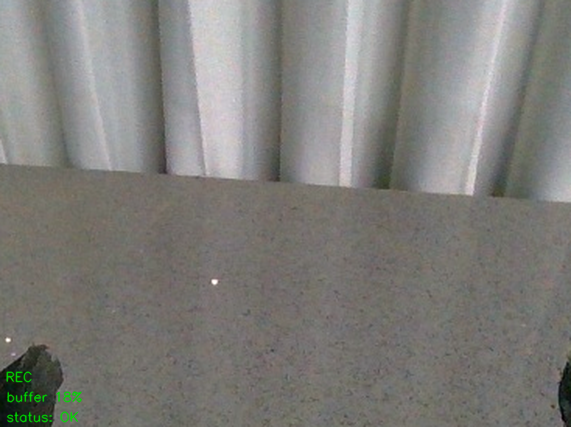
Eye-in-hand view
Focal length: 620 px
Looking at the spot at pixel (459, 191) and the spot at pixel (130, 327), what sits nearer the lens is the spot at pixel (130, 327).
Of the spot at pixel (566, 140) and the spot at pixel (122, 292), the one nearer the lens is the spot at pixel (122, 292).
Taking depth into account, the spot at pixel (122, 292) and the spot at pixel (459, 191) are 39 centimetres apart.
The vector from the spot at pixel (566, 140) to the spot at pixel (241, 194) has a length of 34 centimetres.
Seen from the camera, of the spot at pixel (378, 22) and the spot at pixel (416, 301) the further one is the spot at pixel (378, 22).
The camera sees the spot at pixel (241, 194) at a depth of 70 centimetres.
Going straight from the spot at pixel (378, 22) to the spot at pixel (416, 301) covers 28 centimetres.
